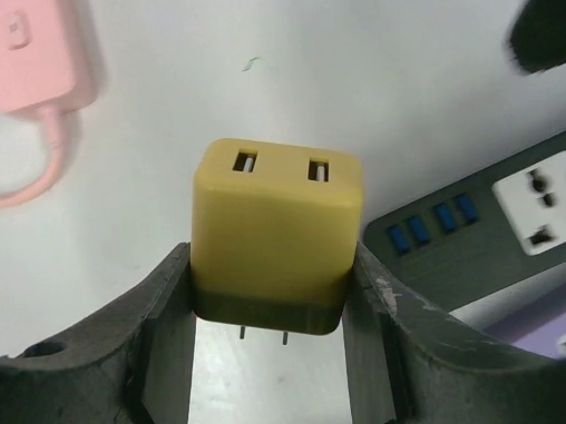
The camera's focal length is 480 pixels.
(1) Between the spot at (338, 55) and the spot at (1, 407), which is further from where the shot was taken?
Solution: The spot at (338, 55)
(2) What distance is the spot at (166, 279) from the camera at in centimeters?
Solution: Roughly 11.0 centimetres
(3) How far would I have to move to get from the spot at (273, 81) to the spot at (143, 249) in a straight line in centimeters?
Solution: Roughly 10.9 centimetres
